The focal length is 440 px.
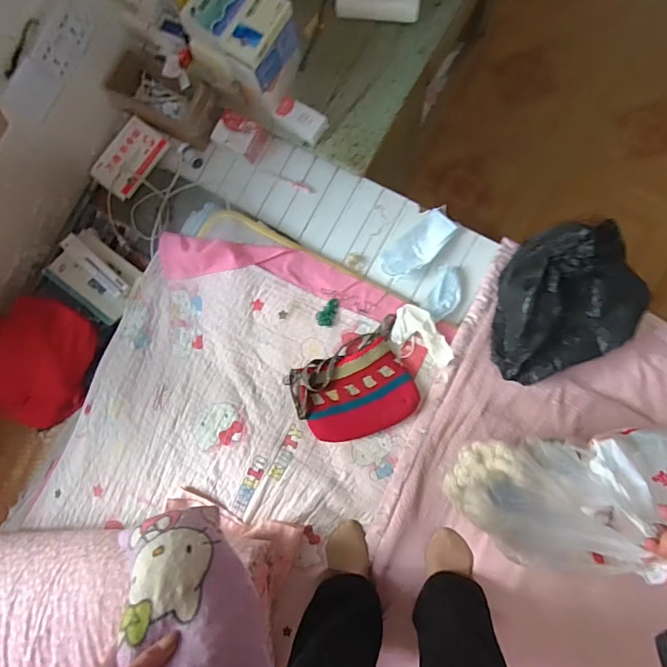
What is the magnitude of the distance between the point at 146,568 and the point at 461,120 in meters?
1.775

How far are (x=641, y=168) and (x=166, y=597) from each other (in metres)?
1.928

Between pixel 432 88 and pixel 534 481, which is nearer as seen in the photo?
pixel 534 481

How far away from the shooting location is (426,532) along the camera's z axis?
2.847 ft

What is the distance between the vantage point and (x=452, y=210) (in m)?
1.567

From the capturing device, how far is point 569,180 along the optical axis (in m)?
1.689

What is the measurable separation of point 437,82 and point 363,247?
3.245ft

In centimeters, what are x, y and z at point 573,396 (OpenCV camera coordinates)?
(46.2, 12.1, 84.1)

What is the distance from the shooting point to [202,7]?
79.9 centimetres

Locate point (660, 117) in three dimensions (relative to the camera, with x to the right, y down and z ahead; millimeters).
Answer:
(1169, -773, 1559)

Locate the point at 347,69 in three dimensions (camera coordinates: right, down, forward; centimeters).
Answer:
(3.1, -56.8, 93.9)

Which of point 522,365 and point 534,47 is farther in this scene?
point 534,47

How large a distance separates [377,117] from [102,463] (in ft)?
3.109

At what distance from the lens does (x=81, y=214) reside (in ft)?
3.324

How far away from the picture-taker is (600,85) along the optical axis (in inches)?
64.49

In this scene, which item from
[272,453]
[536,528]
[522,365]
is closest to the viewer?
[536,528]

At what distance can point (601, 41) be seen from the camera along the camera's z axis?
5.308 feet

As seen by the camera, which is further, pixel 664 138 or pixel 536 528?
pixel 664 138

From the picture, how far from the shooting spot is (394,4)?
907 mm

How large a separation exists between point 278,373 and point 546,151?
1464 millimetres

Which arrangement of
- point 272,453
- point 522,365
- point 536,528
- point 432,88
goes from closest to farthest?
point 536,528, point 522,365, point 272,453, point 432,88

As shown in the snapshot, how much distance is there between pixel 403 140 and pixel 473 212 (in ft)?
1.853

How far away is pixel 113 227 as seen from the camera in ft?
3.358
